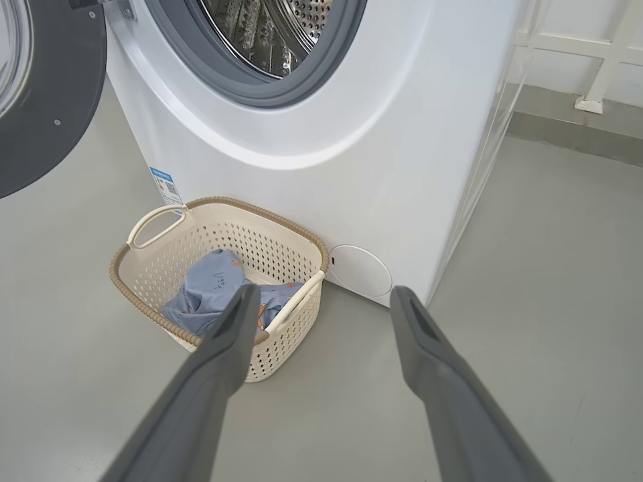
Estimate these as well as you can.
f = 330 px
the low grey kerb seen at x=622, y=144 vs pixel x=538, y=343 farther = the low grey kerb seen at x=622, y=144
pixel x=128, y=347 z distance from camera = 19.3 in
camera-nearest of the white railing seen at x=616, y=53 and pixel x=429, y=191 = pixel x=429, y=191
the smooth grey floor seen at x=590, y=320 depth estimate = 19.6 in
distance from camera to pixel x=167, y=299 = 20.7 in
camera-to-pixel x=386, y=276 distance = 18.0 in
